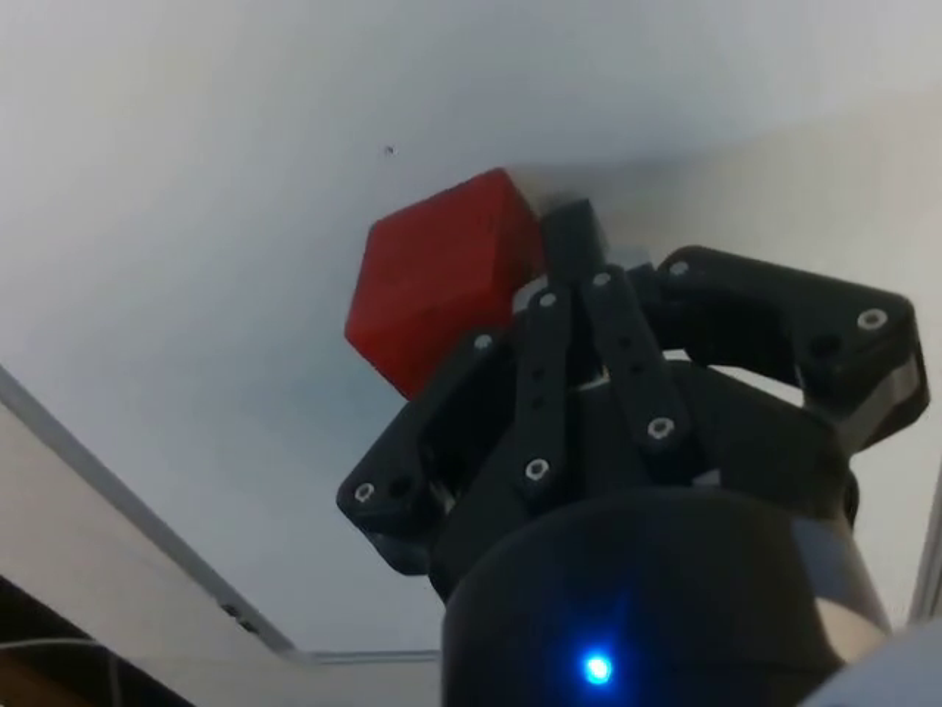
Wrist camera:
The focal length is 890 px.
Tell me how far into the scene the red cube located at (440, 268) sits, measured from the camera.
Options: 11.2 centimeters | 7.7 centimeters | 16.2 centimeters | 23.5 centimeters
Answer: 23.5 centimeters
